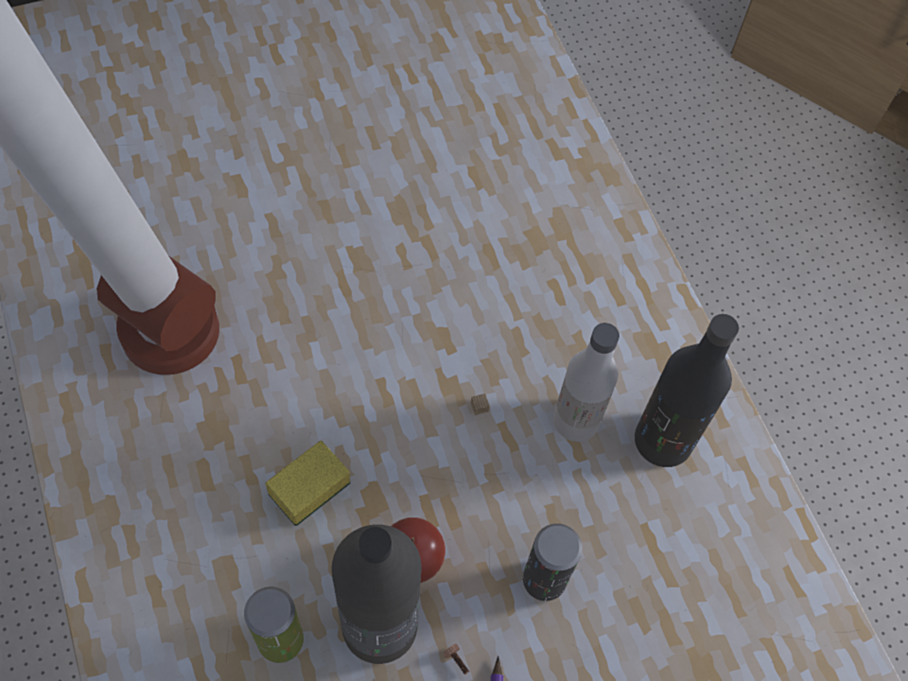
<question>Is the can @ column 274, row 624 at a shallower depth than the surface at column 198, row 362?</question>
<answer>yep</answer>
<question>whether the surface at column 280, row 183 is farther from the viewer than the bolt @ column 456, row 657</question>
<answer>yep</answer>
<question>How far is the can @ column 274, row 624 located from the surface at column 423, row 569? Answer in cm. Number only.</question>
<answer>19</answer>
<question>How far is the cube @ column 480, row 404 from the bolt @ column 456, row 657? Answer in cm. Number only.</question>
<answer>32</answer>
